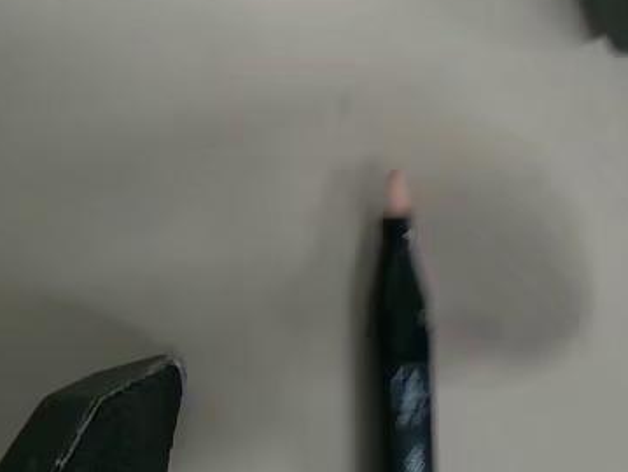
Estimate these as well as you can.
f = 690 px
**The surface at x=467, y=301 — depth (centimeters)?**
10.6 cm

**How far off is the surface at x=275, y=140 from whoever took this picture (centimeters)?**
10.2 cm

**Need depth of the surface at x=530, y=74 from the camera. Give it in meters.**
0.107 m

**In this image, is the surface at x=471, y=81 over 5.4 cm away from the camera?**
yes

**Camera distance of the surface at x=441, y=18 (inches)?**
4.1 in

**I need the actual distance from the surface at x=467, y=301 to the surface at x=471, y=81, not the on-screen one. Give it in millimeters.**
34 mm

